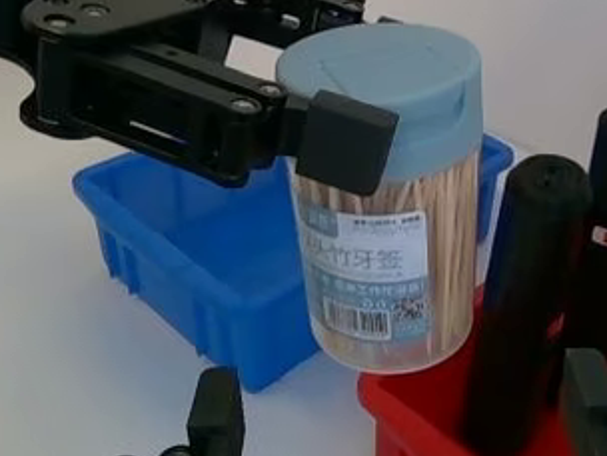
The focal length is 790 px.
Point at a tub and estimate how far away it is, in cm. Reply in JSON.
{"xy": [388, 205], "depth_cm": 18.0}
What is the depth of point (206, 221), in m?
0.567
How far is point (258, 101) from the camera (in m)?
0.159
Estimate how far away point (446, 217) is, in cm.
18.8
